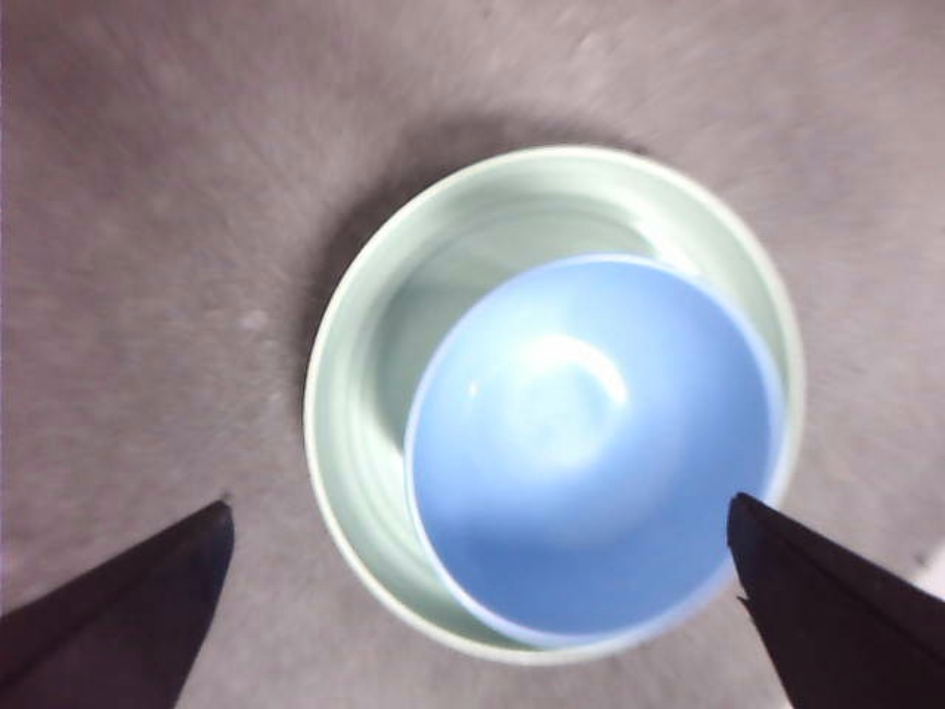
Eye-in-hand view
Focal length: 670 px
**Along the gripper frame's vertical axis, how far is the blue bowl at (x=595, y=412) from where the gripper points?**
5.1 centimetres down.

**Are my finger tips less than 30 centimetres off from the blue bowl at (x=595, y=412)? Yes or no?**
Yes.

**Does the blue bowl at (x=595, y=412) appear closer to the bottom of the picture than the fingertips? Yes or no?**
No.

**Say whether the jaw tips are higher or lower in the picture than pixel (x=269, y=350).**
Lower.

